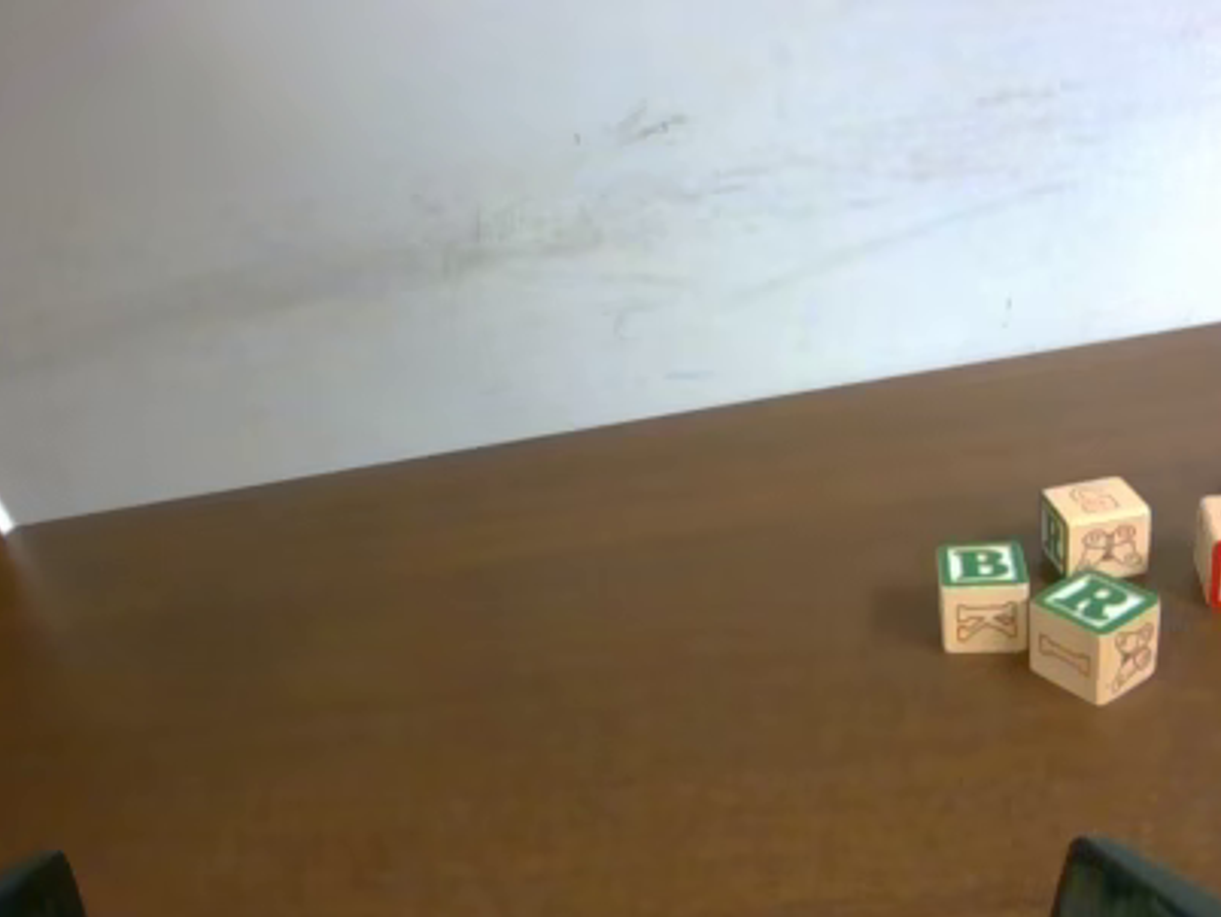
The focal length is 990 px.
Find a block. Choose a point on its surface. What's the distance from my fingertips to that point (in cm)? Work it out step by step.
Where the fingertips would meet: pixel (569, 899), depth ≈ 9.5 cm
Block: pixel (1097, 617), depth ≈ 32.9 cm
Ahead = object depth - fingertip depth = 32.9 - 9.5 = 23.4 cm
Right of the fingertips ≈ 17.5 cm
Down from the fingertips ≈ -1.1 cm
Distance = sqrt(ahead^2 + right^2 + down^2) = sqrt(23.4^2 + 17.5^2 + (-1.1)^2) = 29.2 cm
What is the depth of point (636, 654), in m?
0.42
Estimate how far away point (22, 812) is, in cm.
42.6
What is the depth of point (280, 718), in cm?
44.3
